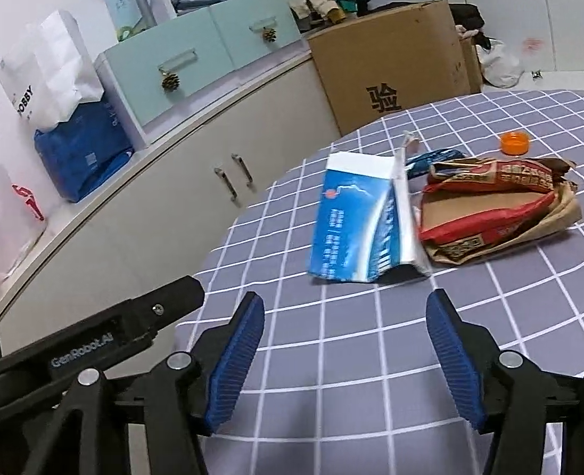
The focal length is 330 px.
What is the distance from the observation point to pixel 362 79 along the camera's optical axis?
0.983m

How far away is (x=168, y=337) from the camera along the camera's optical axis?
30.47 inches

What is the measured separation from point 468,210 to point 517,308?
0.071 m

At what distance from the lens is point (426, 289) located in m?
0.195

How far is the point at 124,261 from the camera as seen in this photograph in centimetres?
68.0

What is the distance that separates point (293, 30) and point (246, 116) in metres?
0.497

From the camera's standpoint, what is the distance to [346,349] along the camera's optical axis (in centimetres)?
19.0

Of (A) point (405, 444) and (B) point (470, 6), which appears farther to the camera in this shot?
(B) point (470, 6)

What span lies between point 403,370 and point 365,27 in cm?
100.3

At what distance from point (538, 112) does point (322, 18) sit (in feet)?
3.815

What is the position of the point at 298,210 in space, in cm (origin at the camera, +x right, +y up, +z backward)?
(0.6, 2.8, -33.9)

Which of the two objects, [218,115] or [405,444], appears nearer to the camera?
[405,444]

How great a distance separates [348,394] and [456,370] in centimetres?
10.2

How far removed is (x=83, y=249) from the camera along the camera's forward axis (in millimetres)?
604

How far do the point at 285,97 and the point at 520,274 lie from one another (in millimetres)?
968

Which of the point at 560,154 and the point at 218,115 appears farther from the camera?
the point at 218,115

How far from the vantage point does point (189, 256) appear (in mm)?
810

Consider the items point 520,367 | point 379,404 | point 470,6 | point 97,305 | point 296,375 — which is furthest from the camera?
point 470,6

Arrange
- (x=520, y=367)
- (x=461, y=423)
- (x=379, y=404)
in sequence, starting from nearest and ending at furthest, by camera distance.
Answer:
(x=520, y=367) → (x=461, y=423) → (x=379, y=404)

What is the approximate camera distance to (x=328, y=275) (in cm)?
23.4

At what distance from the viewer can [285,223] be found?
329mm

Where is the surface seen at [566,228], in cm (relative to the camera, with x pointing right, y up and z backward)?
(18.6, 0.3, -16.7)

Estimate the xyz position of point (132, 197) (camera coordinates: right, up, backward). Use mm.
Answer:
(-367, 83, -685)
